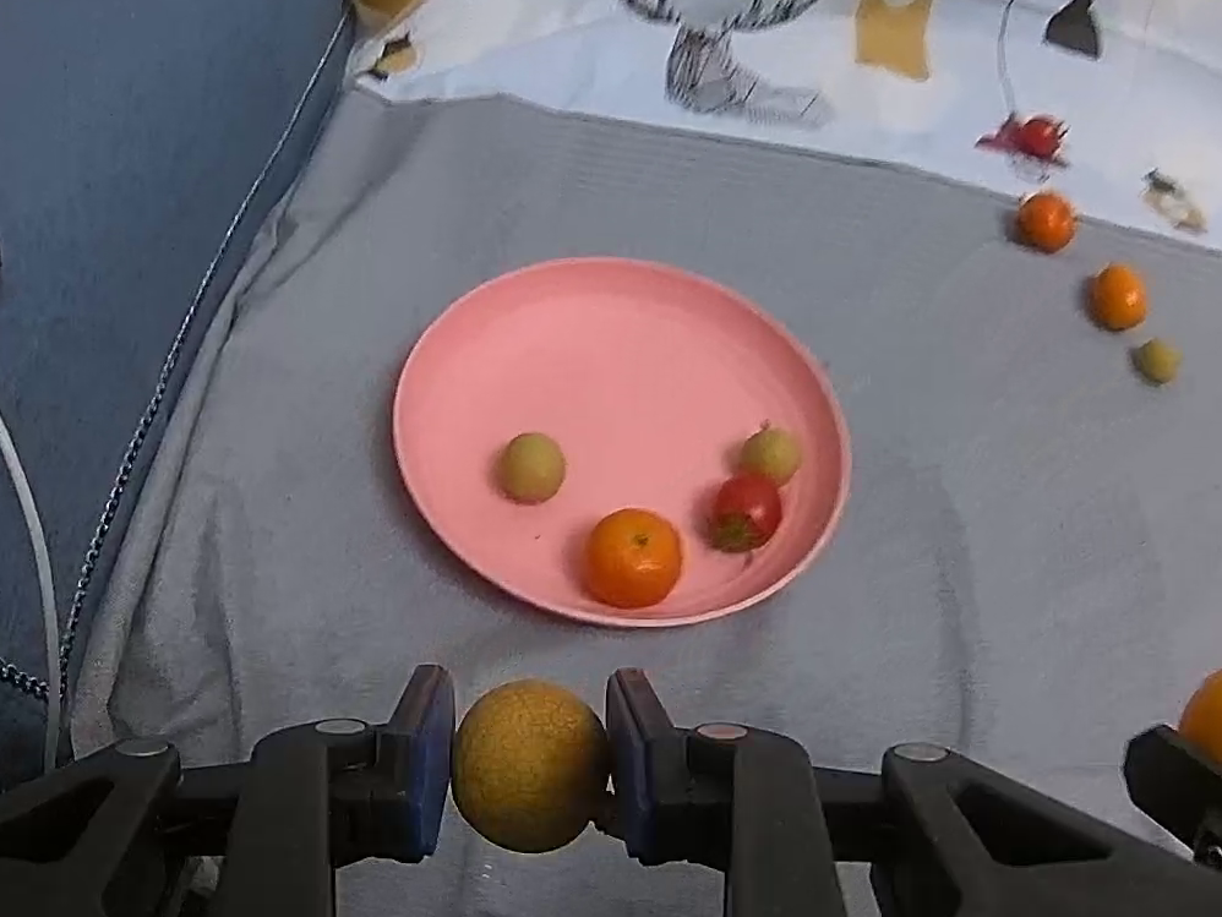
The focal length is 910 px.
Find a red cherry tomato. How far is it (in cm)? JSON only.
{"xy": [745, 514], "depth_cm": 37.0}
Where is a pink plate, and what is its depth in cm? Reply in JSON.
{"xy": [650, 371], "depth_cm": 43.2}
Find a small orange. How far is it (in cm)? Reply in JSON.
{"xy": [629, 547], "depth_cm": 34.8}
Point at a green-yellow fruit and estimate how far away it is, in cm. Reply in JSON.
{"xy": [528, 763], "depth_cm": 12.5}
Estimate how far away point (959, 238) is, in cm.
52.6
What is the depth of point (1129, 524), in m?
0.403
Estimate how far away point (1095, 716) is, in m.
0.341
